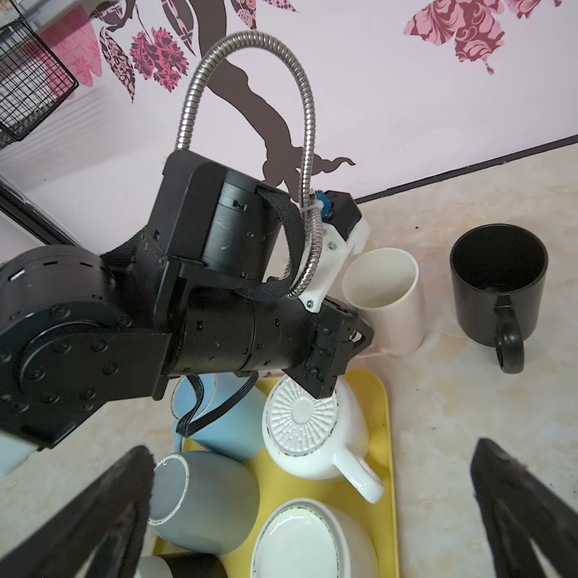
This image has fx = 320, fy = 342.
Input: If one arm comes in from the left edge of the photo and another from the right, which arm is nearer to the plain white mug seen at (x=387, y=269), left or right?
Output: Right.
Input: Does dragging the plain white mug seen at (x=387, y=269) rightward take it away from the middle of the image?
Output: Yes.
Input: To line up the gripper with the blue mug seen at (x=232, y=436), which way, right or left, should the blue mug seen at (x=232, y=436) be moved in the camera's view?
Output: Right.
